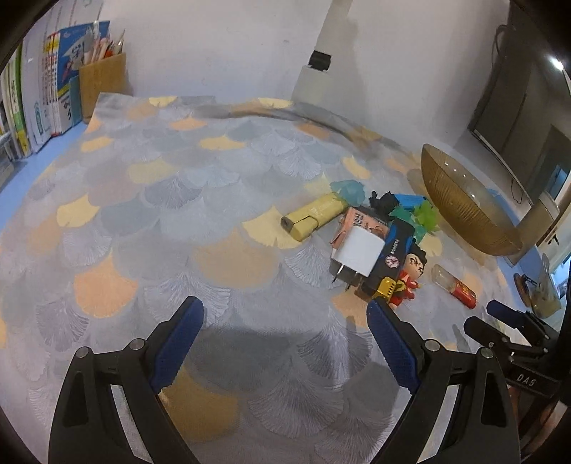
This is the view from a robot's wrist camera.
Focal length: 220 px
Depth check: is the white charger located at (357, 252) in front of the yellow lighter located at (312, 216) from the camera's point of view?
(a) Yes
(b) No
a
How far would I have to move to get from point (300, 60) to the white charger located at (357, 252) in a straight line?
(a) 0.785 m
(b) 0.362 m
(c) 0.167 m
b
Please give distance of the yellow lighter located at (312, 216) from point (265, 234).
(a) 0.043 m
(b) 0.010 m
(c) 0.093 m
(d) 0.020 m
a
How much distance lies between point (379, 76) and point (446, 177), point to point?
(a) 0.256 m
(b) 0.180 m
a
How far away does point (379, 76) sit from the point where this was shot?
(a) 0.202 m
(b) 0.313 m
b
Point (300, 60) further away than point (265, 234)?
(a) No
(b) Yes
b
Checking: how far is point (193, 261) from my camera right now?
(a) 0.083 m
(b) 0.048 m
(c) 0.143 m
c
